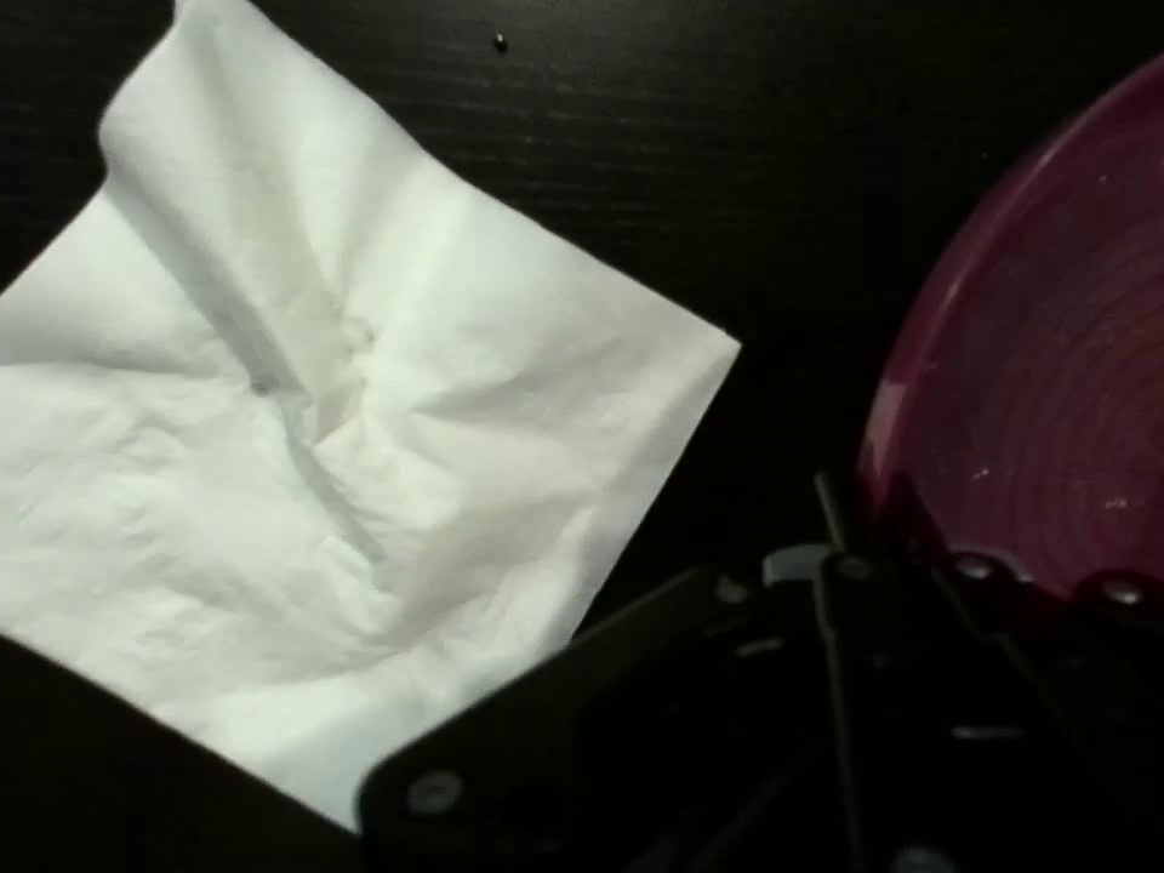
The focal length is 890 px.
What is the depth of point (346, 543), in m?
0.231
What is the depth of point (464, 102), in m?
0.226
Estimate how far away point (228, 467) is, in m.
0.218
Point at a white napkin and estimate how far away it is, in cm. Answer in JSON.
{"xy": [303, 422], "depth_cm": 21.2}
